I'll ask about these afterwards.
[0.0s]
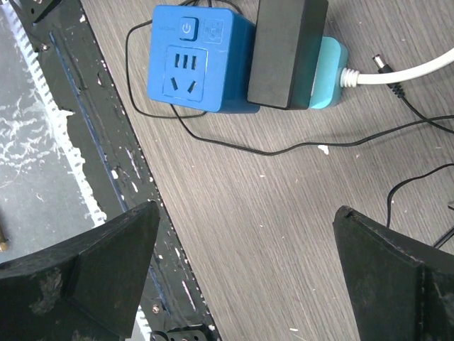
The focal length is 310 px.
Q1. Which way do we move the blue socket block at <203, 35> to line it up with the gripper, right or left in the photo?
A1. right

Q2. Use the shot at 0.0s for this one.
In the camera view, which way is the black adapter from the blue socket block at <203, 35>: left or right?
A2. right

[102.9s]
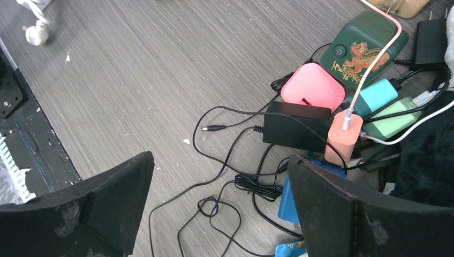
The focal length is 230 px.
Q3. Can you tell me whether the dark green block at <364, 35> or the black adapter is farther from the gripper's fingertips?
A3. black adapter

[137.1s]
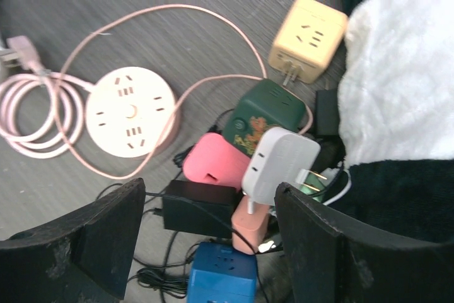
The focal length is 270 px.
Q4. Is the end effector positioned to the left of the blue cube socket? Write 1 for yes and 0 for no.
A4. 1

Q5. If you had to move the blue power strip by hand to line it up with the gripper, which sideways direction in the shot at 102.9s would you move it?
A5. left

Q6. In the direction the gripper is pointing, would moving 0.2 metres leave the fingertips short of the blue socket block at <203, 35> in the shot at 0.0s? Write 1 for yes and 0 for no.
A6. 0

